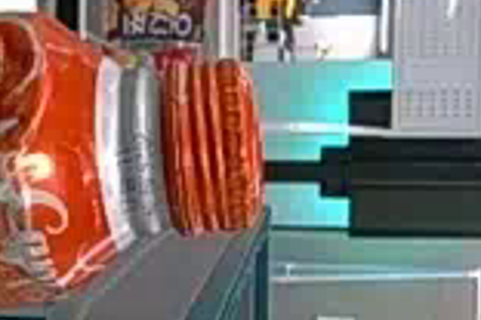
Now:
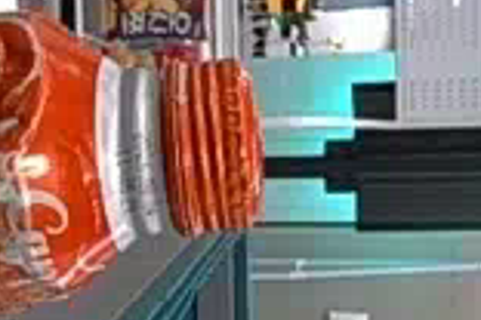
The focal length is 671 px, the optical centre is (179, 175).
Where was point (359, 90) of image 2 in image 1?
[355, 97]
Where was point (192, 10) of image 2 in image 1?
[193, 13]
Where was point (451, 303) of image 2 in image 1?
[434, 310]
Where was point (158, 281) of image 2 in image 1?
[214, 280]
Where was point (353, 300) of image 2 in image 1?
[340, 305]
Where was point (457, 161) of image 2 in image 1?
[451, 170]
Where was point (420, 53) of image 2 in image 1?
[417, 63]
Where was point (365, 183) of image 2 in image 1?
[360, 189]
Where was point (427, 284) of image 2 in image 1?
[413, 291]
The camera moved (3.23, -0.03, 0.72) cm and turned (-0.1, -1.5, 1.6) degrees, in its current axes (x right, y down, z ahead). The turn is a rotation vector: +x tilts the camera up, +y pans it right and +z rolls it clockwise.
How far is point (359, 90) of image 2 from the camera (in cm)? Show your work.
Same point in image 1: (355, 97)
Lens distortion: small
Corrected for the turn = (355, 97) rotated by (0.1, 1.5, -1.6) degrees = (372, 90)
Parallax in x = 372 - 359 = 13 px
Pixels from centre = 372 - 179 = 193 px
Depth = (focal length · move right - pixels from centre · move ahead) / parallax = (671 · 3.23 - 193 · 0.72) / 13 = (2167.33 - 138.96) / 13 = 2028.37 / 13 = 156.0 cm
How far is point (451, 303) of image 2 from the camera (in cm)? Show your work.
Same point in image 1: (434, 310)
Lens distortion: small
Corrected for the turn = (434, 310) rotated by (0.1, 1.5, -1.6) degrees = (458, 303)
Parallax in x = 458 - 451 = 7 px, too small to triangulate
Estimated depth ≈ 213.4 cm
